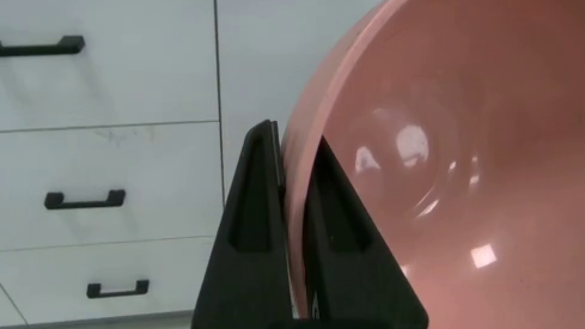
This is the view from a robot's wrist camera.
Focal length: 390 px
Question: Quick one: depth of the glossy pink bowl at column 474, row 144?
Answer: Looking through the camera, the glossy pink bowl at column 474, row 144 is about 6.8 in away.

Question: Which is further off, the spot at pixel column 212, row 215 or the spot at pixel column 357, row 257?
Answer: In terms of distance to the camera, between the spot at pixel column 212, row 215 and the spot at pixel column 357, row 257 the larger belongs to the spot at pixel column 212, row 215.

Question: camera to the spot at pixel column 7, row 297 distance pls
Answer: In this image, the depth of the spot at pixel column 7, row 297 is roughly 24.9 in.

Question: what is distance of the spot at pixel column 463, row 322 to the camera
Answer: The estimated depth of the spot at pixel column 463, row 322 from the camera is 6.3 in.

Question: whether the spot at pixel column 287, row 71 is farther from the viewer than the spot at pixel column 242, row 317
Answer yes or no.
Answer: yes

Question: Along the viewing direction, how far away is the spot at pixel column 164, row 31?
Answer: The distance between the lens and the spot at pixel column 164, row 31 is 15.7 in.

